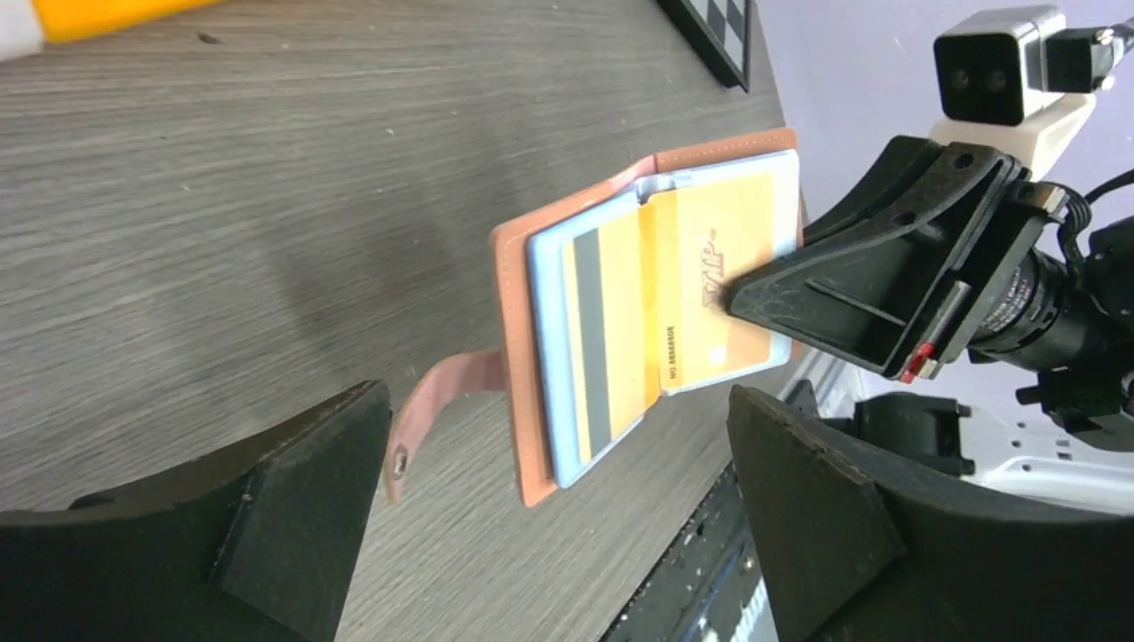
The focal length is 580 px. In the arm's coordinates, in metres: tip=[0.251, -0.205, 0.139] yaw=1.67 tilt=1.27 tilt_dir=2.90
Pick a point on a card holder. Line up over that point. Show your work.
Card holder: pixel (490, 371)
Where the gripper would land: (441, 406)
Error right in the picture ≈ 0.015 m
Error up in the picture ≈ 0.014 m
Picture right, in the arm's axes = (cos(yaw), sin(yaw)) = (cos(1.67), sin(1.67)) = (-0.099, 0.995)
Picture up, in the arm's axes = (-sin(yaw), cos(yaw)) = (-0.995, -0.099)
Move = error right × picture right + error up × picture up = 0.015 × (-0.099, 0.995) + 0.014 × (-0.995, -0.099) = (-0.015, 0.014) m
New position = tip + move = (0.251, -0.205) + (-0.015, 0.014) = (0.236, -0.191) m
Distance to move = √((-0.015)² + 0.014²) = 0.021 m
Already lined up (within 0.02 m)? 0.021 ≥ 0.02, so no
